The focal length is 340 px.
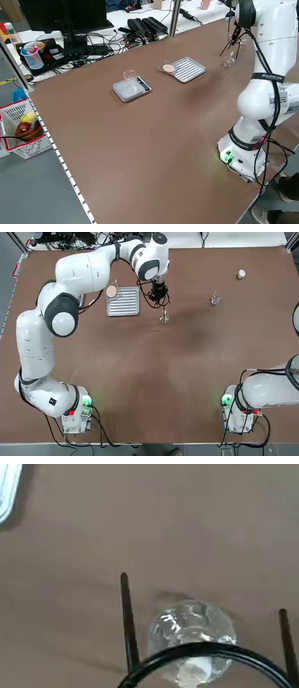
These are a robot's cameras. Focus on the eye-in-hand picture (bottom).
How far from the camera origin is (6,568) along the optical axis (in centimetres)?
32.5

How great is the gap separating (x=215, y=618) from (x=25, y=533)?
19.4 cm

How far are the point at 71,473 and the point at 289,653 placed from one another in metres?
0.252

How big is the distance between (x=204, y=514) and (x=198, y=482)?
0.029 meters

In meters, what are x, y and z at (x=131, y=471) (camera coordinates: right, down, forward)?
(-0.017, -0.094, 0.312)

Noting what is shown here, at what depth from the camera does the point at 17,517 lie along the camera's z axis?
1.044 feet

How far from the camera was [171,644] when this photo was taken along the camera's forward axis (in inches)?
11.45

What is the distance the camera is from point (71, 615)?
333 mm

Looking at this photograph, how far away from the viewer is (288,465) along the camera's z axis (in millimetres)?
312

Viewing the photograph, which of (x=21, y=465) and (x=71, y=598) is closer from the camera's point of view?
(x=21, y=465)

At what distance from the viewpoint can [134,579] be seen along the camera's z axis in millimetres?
328

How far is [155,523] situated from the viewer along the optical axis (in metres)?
0.319

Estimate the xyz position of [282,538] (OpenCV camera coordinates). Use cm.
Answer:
(12.3, -3.4, 32.2)

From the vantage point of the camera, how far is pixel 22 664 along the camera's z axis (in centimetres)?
34.1

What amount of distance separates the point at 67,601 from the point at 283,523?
0.217 m

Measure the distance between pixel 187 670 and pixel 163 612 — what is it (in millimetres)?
105

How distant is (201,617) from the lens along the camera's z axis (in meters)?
0.303

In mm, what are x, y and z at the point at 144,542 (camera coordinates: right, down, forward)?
(-5, -32, 322)

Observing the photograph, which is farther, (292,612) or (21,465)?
(292,612)

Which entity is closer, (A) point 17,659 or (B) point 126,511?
(B) point 126,511
